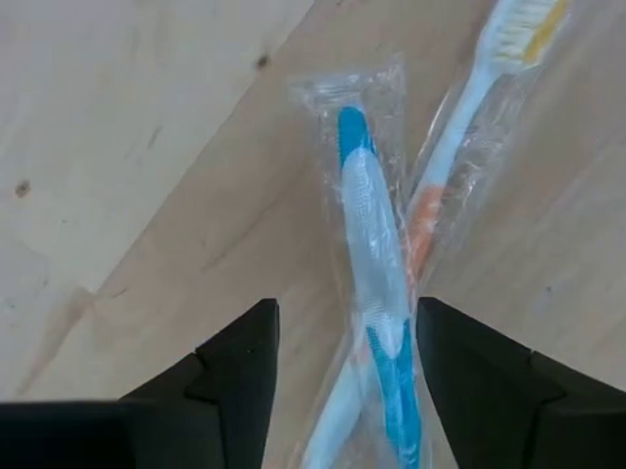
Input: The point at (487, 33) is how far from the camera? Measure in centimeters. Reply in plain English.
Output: Looking through the camera, the point at (487, 33) is about 12.0 cm away.
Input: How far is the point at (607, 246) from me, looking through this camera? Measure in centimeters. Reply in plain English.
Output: The range from the camera to the point at (607, 246) is 13.4 cm.
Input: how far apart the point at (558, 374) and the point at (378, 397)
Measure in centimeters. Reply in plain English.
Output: The estimated distance from the point at (378, 397) to the point at (558, 374) is 7.7 cm.
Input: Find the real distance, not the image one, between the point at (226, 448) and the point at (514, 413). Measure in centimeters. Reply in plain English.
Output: The point at (226, 448) and the point at (514, 413) sit about 4.4 cm from each other.
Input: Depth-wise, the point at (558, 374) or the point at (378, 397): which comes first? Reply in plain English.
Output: In this photo, of the point at (558, 374) and the point at (378, 397), the one closer to the camera is the point at (558, 374).
